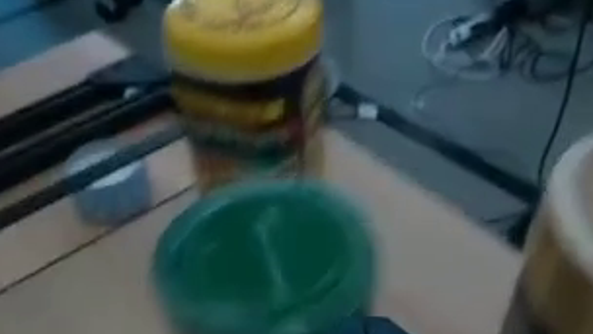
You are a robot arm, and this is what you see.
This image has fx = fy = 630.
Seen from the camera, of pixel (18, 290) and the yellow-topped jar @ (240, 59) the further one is pixel (18, 290).
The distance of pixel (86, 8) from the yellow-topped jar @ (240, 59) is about 259.8 cm.
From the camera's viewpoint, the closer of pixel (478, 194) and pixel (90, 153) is pixel (90, 153).
